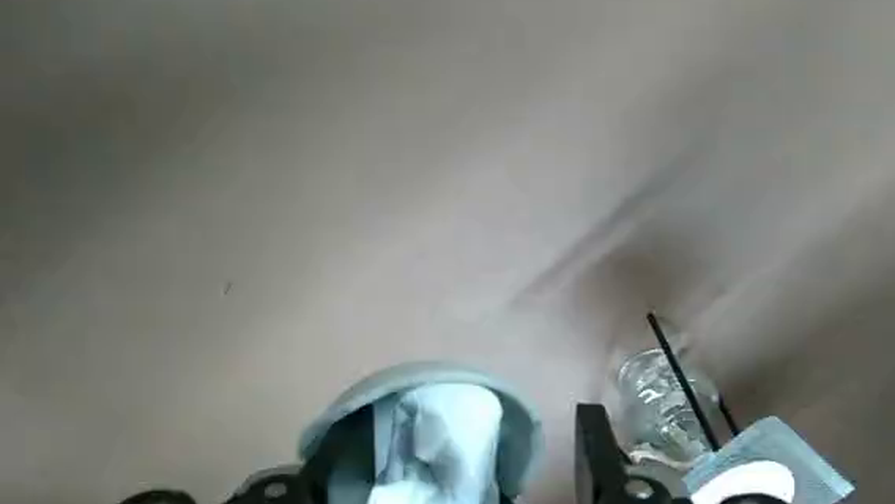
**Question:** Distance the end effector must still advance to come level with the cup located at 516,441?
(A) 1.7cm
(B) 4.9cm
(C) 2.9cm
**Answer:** (A)

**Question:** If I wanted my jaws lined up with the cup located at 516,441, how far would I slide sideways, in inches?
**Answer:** right: 0.4in

